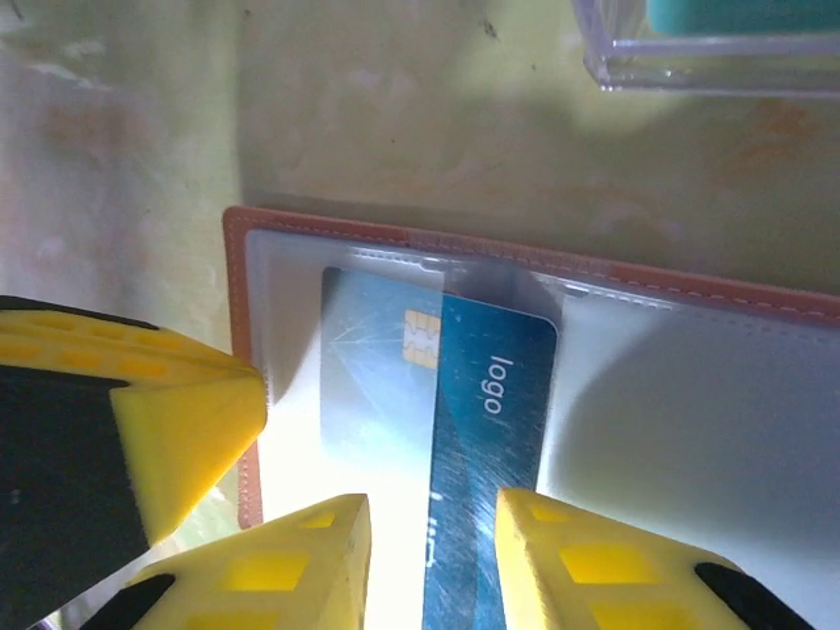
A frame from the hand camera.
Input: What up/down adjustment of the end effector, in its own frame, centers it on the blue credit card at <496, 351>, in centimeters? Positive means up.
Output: 2.5
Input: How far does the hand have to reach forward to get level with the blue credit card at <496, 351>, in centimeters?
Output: 1.8
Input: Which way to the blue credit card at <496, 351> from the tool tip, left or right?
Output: right
